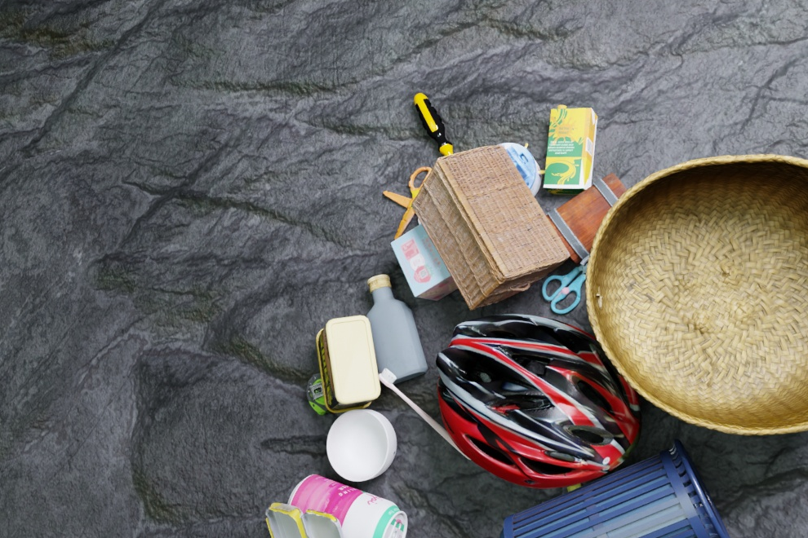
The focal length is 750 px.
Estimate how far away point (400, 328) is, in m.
1.110
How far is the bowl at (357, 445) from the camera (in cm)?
111.7
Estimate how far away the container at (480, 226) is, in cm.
100.6
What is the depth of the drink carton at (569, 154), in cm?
106.2
